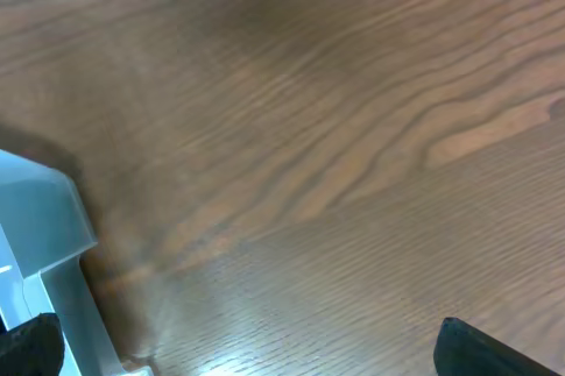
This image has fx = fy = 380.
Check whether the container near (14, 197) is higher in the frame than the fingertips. Yes
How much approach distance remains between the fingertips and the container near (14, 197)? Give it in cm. 10.1
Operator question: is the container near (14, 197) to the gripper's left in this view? Yes
